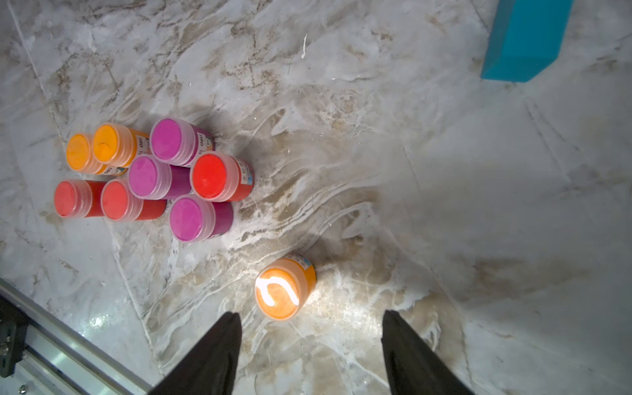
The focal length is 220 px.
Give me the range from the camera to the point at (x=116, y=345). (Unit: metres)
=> 0.225
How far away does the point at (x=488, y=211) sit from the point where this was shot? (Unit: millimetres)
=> 138
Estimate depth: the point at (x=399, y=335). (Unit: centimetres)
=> 7.8
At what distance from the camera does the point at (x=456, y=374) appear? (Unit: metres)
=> 0.141
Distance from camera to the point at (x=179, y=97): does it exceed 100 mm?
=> Yes.
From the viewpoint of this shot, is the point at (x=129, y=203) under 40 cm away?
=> Yes.
